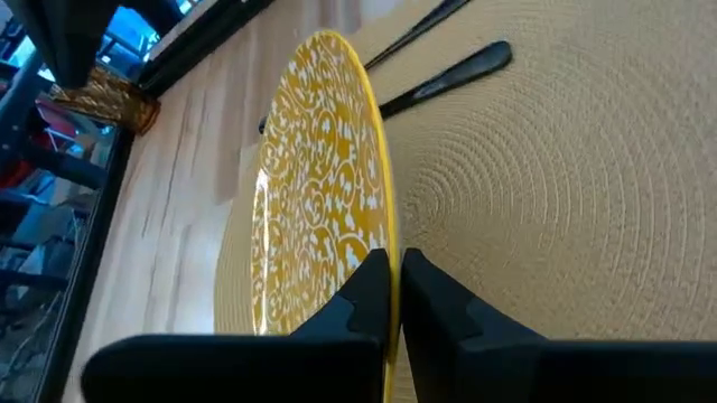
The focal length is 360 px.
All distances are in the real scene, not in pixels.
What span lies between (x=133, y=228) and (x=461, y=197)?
45.9 centimetres

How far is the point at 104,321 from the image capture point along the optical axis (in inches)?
17.14

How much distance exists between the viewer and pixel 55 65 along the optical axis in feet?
0.831

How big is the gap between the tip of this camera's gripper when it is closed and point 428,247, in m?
0.109

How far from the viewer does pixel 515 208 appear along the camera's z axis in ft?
0.647

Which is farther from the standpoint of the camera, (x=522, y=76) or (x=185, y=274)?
(x=185, y=274)

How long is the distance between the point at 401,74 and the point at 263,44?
0.835 ft

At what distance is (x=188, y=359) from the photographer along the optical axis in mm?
35

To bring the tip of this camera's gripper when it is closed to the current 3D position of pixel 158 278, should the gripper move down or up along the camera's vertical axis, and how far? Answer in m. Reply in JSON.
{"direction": "down", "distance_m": 0.062}

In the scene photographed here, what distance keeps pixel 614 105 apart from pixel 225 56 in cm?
49.1

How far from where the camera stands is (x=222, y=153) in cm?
42.0

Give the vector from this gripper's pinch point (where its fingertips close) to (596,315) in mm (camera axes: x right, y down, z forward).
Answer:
(92, 29, 47)

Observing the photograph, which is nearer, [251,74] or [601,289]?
[601,289]

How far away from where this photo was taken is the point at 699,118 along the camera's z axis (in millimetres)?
163

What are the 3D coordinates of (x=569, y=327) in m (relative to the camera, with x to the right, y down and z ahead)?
(0.092, 0.054, 0.160)

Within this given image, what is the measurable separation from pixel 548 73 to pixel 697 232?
4.51 inches

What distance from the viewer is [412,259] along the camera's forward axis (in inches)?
3.82

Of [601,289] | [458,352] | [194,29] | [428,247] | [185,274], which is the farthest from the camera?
[194,29]

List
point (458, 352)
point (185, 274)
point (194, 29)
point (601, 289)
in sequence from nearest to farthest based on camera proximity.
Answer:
point (458, 352) < point (601, 289) < point (185, 274) < point (194, 29)

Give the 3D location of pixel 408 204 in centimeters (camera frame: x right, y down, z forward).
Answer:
(3.0, -0.1, 23.6)

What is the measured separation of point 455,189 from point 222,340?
0.663 ft

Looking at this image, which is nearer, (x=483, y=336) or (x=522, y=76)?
(x=483, y=336)

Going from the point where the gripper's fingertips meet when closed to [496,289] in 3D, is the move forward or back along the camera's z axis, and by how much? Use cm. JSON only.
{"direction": "forward", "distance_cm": 7.5}

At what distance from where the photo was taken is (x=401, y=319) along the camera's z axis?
0.307 feet

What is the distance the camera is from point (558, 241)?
180 mm

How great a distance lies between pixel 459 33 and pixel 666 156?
160 mm

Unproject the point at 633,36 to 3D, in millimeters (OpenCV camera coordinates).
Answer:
(145, -91, 192)
